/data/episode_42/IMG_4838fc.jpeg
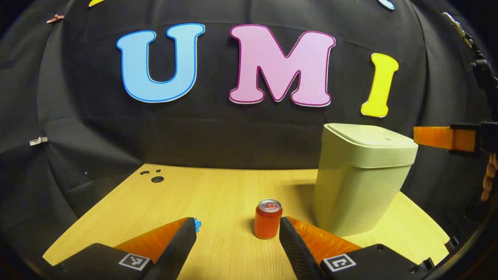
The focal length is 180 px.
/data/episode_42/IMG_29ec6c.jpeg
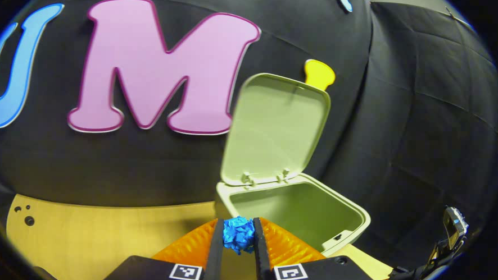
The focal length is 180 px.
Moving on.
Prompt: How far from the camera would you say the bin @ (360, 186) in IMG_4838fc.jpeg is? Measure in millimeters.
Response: 294

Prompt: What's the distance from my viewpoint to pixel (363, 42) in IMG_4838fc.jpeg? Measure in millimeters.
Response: 482

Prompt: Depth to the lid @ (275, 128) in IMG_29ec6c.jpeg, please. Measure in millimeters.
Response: 280

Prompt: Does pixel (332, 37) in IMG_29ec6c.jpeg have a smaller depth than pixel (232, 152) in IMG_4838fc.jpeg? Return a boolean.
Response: true

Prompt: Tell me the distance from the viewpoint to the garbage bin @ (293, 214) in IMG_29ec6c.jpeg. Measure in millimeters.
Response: 364

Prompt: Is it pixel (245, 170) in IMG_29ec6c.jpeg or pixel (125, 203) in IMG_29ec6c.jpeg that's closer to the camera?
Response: pixel (245, 170) in IMG_29ec6c.jpeg

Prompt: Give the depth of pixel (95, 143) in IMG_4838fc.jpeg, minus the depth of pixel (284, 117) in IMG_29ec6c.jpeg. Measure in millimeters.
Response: 312

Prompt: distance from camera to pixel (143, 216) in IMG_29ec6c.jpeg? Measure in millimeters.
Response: 447

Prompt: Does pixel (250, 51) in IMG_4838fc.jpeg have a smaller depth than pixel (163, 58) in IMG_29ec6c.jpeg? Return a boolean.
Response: false

